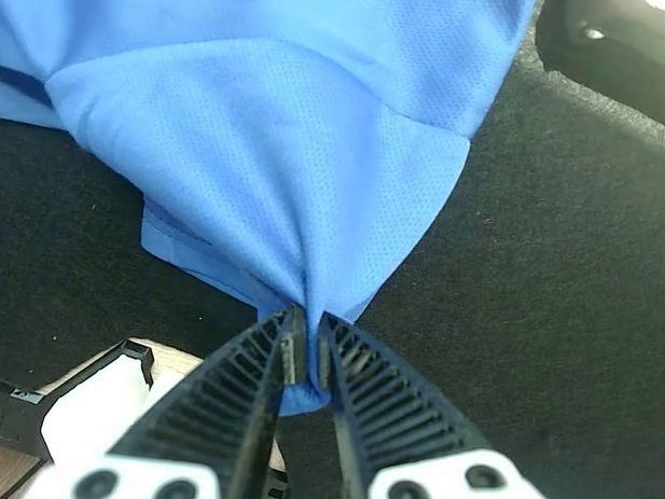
**Question:** From pixel <554, 99>, how far is pixel <323, 280>? In mm, please. Tell me briefly.
**Answer:** My estimate is 142mm.

**Question:** Based on this photo, what's the distance between pixel <93, 396> and pixel <517, 315>? In mm, please. Tell me briefly.
**Answer:** Around 220mm, point to point.

**Question:** Tell me the distance between pixel <564, 309> and pixel <134, 485>. In mm, please. Tell me briefly.
**Answer:** Straight line: 230mm.

